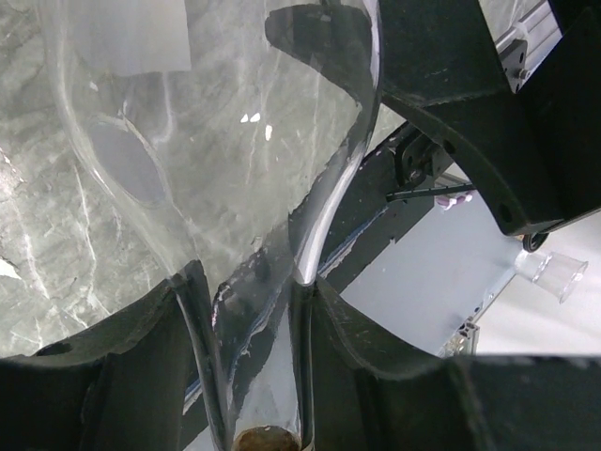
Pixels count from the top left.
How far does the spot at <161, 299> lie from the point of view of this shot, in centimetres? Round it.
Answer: 10 cm
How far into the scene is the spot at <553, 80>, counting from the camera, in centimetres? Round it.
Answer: 13 cm
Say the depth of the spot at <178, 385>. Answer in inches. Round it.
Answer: 4 in
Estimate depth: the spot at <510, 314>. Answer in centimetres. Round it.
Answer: 158 cm
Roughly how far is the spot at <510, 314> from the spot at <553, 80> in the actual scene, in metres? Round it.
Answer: 1.66 m
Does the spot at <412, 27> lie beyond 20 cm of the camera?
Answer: no
